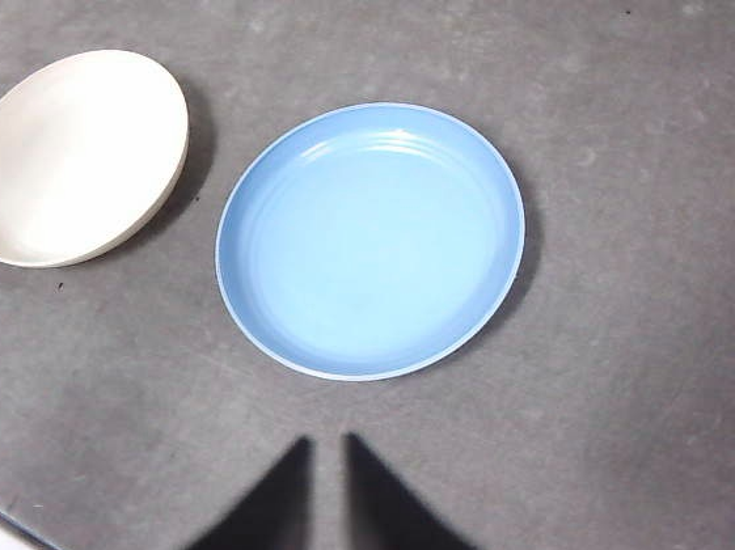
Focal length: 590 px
required gripper move to reach the white plate at (72, 163): left 20.9 centimetres, up 1.0 centimetres, forward 39.8 centimetres
lateral correction for the blue plate at (372, 232): right
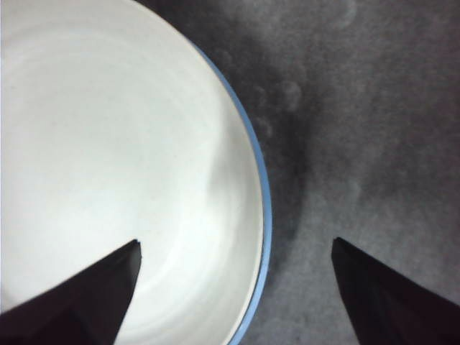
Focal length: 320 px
required gripper move to reach the white plate at (130, 141): left 5.8 centimetres, up 2.4 centimetres, forward 6.5 centimetres
